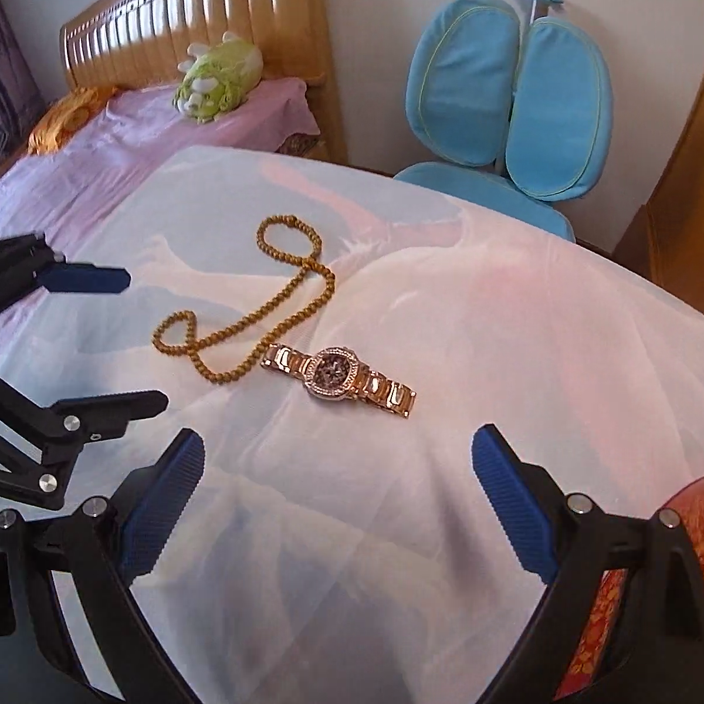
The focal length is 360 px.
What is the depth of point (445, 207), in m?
0.259
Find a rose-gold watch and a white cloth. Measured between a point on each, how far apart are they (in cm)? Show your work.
Rose-gold watch: pixel (331, 374), depth: about 19.3 cm
White cloth: pixel (338, 557), depth: about 15.4 cm
Offset in the image plane: about 8.9 cm
Depth offset = 19.3 - 15.4 = 3.9 cm
Straight-line distance = sqrt(offset in the image plane^2 + depth offset^2) = sqrt(8.9^2 + 3.9^2) = 9.7 cm
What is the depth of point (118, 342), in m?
0.232
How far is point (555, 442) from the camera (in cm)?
16.8
